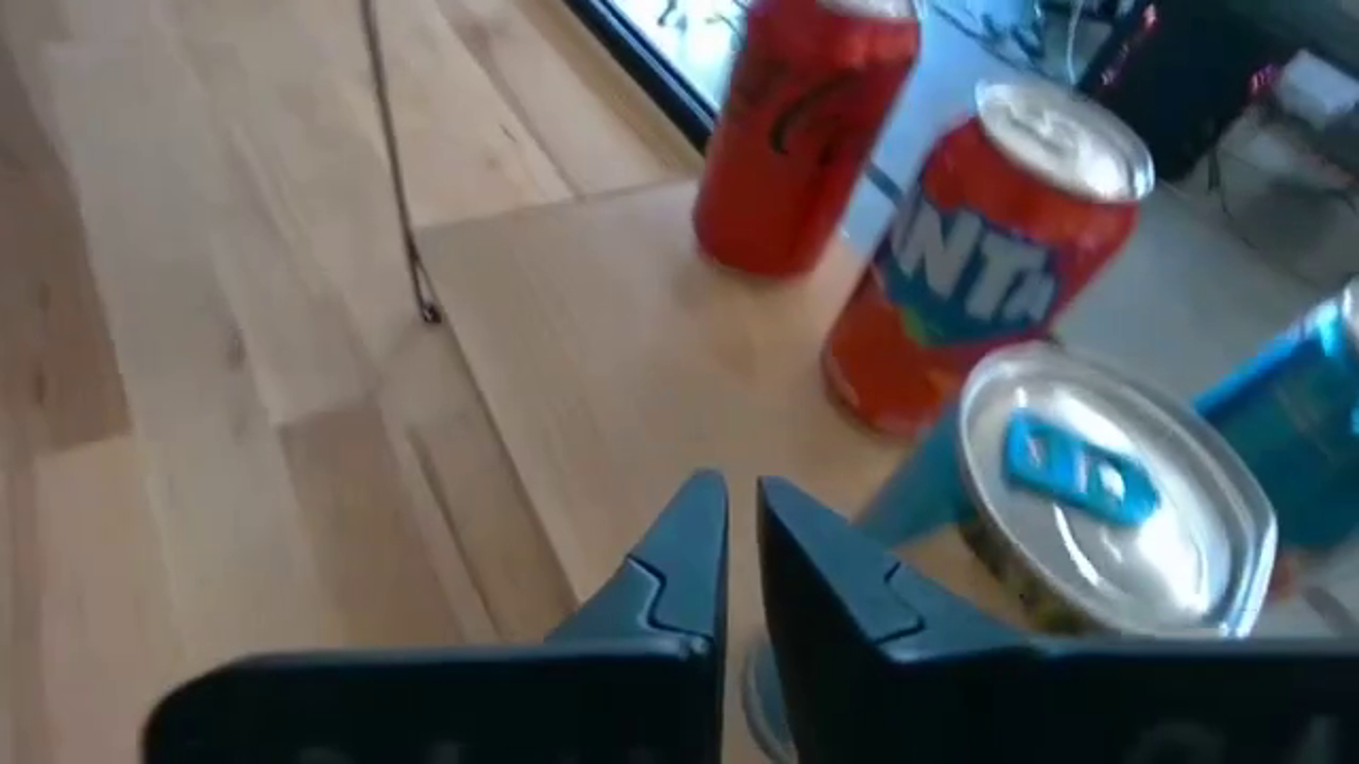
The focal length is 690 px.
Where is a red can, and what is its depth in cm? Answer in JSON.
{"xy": [829, 56], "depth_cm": 23.0}
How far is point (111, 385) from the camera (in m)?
0.27
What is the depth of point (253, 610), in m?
0.23
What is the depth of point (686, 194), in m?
0.34
